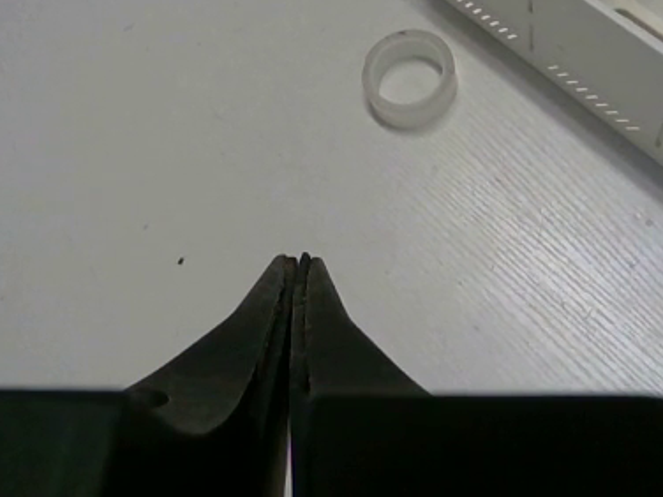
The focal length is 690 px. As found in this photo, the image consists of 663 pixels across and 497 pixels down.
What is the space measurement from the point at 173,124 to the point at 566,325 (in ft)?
0.841

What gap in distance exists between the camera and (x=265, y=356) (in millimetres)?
92

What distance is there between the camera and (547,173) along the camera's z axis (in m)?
0.353

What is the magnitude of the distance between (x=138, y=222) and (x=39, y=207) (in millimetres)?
75

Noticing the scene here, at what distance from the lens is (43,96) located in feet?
1.513

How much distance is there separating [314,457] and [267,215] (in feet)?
1.185

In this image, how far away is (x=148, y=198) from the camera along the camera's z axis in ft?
1.366

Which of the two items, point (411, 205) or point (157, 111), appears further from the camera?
point (157, 111)

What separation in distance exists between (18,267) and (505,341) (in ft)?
0.970

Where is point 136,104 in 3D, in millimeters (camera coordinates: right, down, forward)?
(-125, -92, 437)

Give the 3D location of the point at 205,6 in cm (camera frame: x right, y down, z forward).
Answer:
(-8.3, -15.9, 44.2)

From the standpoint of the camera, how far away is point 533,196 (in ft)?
1.157

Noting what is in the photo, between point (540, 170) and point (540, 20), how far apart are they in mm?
77

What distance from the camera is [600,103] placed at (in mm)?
337

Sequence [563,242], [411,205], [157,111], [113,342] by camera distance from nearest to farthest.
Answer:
1. [563,242]
2. [411,205]
3. [113,342]
4. [157,111]

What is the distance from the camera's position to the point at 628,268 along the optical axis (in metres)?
0.331

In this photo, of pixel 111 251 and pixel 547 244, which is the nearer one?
pixel 547 244

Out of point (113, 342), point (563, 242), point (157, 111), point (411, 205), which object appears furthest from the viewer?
point (157, 111)

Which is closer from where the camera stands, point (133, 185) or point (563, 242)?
point (563, 242)

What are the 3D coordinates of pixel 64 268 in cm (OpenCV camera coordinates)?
(-16.2, 1.2, 42.0)

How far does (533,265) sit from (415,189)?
0.240 ft

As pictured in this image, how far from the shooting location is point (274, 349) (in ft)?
0.313

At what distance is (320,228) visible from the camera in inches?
14.97
